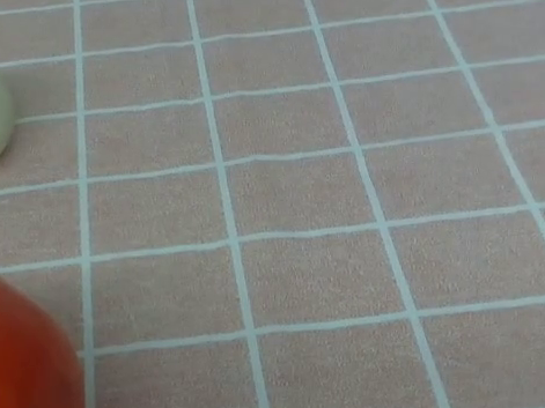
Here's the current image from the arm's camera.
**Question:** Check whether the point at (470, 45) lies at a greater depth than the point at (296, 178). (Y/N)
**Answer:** Y

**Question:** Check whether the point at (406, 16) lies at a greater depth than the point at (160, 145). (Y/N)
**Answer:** Y

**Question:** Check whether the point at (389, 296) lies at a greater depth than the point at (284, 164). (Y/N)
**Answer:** N

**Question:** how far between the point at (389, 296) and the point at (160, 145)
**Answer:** approx. 10.8 cm

